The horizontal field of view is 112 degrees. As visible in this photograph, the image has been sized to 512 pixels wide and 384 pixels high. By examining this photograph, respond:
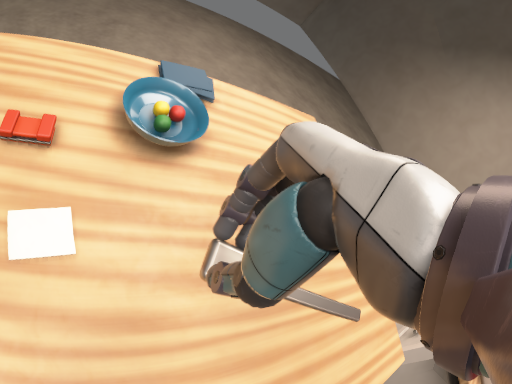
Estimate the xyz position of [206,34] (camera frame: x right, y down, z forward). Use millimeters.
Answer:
(-545, -1735, 2493)

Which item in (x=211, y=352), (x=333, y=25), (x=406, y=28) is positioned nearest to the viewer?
(x=211, y=352)

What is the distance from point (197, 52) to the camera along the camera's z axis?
2.18 metres

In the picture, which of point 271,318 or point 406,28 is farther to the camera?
point 406,28

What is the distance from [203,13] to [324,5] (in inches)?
159.45

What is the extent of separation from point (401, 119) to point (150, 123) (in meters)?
4.32

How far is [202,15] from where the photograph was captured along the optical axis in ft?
9.01

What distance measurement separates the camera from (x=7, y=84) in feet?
1.00

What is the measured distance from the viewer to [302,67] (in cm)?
372.3

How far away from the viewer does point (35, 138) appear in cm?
30.5

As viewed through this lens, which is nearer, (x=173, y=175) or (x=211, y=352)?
(x=211, y=352)

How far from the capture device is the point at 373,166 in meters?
0.08

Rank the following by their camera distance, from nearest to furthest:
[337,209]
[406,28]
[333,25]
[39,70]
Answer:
[337,209]
[39,70]
[406,28]
[333,25]

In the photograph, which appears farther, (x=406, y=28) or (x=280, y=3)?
(x=280, y=3)

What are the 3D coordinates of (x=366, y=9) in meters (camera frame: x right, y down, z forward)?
(2.322, -3.835, 4.231)

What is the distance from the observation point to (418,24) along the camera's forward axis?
3.36 meters

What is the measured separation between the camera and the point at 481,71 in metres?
2.58

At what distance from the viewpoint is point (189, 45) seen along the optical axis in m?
2.17

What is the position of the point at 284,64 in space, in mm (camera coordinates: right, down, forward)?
(393, -1759, 3309)

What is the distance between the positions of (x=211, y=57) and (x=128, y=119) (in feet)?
7.23

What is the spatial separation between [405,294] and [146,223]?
377mm

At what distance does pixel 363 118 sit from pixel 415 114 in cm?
97.6

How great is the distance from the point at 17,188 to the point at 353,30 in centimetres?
594.3
